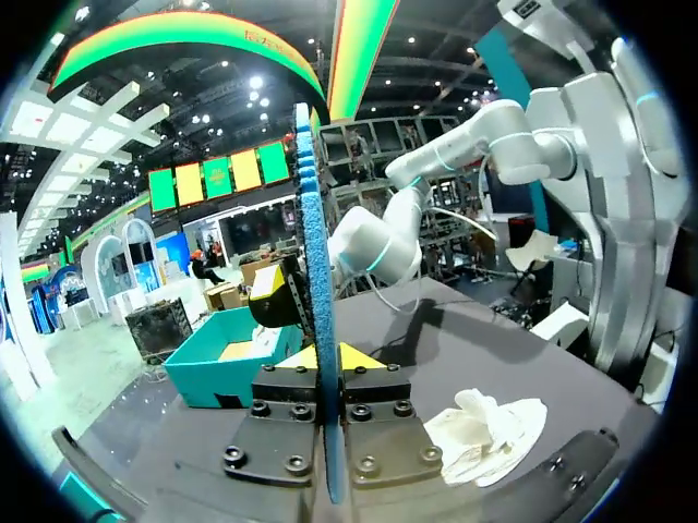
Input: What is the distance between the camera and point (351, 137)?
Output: 85.8 inches.
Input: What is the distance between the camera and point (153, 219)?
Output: 197.3 inches.
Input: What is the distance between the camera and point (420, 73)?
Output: 158.4 inches.
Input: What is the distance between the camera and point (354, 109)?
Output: 185.8 inches.
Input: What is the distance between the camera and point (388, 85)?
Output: 176.5 inches.
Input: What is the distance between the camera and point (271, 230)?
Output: 233.7 inches.
